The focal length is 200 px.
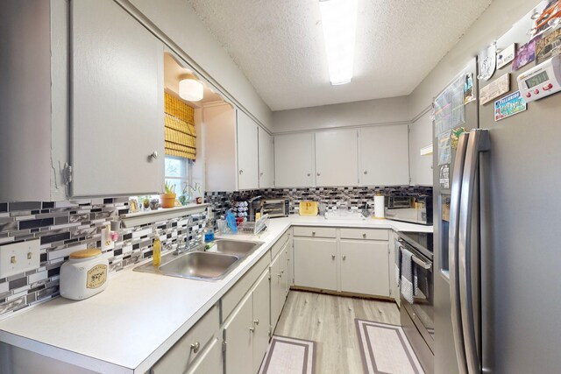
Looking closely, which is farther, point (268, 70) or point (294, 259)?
point (294, 259)

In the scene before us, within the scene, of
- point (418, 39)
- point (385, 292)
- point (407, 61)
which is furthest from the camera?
point (385, 292)

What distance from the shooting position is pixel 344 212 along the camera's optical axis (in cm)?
293

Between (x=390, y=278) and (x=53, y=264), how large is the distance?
266 centimetres

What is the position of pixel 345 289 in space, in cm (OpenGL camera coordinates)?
(76, -119, -238)

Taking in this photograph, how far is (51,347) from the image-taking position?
0.60 metres

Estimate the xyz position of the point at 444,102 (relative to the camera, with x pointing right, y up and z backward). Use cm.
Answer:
(63, 33, -79)

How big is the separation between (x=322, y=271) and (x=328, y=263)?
0.44 ft

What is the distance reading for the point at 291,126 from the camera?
2951mm

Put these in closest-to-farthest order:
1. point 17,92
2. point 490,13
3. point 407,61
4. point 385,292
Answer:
1. point 17,92
2. point 490,13
3. point 407,61
4. point 385,292

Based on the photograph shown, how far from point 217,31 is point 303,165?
5.99ft

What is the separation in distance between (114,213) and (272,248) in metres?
1.12

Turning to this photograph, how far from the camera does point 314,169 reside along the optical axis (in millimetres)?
2873

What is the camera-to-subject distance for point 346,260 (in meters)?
2.38

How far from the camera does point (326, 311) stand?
215 centimetres

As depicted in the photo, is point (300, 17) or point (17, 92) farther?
point (300, 17)

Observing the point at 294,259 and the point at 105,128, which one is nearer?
the point at 105,128

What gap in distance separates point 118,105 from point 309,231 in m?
2.15

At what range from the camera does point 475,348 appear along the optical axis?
0.51 metres

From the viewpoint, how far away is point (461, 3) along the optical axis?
4.19 feet

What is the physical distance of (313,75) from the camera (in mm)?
2057

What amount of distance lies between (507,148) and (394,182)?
2301mm

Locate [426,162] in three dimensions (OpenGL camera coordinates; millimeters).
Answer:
(1530, 257, -2146)
